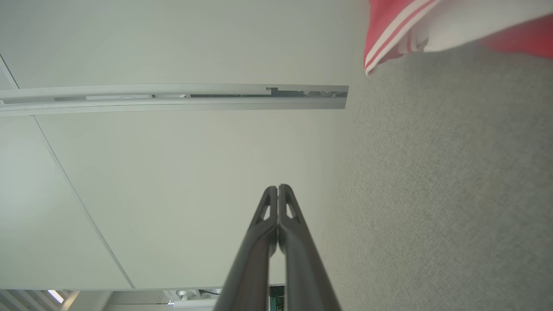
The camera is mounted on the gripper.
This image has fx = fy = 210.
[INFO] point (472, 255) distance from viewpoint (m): 0.133
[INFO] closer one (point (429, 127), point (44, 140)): point (429, 127)
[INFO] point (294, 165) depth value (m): 0.780
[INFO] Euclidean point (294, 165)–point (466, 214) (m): 0.647
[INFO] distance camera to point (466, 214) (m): 0.137
